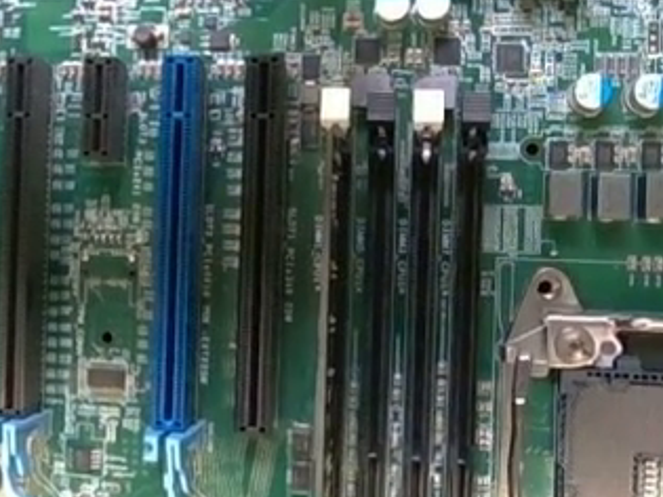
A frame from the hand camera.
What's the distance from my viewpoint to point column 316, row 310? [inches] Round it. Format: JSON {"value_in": 8}
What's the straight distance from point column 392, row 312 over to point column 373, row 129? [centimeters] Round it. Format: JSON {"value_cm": 4}
